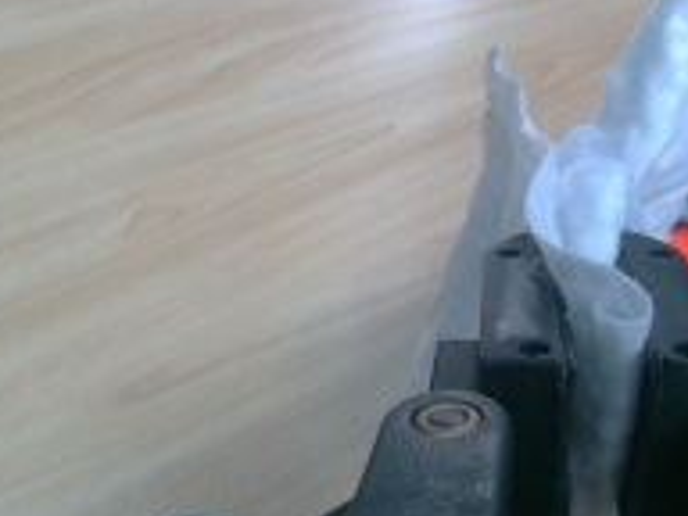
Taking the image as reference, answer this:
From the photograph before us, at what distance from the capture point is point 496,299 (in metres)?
0.087

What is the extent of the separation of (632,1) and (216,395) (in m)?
0.322

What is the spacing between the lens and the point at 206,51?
0.343 metres

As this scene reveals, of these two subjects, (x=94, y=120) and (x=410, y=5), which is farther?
(x=410, y=5)

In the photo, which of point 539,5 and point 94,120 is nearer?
point 94,120

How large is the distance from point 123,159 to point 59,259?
49 mm

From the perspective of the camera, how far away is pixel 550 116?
34.0 cm

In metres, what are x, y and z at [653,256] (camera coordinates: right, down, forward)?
(0.039, 0.000, 0.094)

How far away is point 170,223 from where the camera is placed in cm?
28.0

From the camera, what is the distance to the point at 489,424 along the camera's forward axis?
68mm

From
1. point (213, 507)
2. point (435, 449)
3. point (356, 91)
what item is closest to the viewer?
point (435, 449)

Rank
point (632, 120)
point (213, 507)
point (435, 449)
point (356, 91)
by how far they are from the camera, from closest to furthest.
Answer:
1. point (435, 449)
2. point (632, 120)
3. point (213, 507)
4. point (356, 91)

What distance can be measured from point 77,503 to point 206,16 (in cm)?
22.1

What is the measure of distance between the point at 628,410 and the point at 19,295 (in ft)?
0.715

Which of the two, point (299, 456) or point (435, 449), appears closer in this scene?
point (435, 449)

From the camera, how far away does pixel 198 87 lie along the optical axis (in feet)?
1.075

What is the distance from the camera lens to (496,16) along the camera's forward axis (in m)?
0.388

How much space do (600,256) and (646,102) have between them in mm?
24

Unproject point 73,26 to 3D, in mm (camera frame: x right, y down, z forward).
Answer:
(-106, -93, 345)

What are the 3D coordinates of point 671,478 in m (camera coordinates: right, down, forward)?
(0.033, 0.022, 0.073)

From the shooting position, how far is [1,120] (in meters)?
0.305

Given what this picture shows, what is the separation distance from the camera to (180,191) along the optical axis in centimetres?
29.0

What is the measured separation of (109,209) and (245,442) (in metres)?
0.100
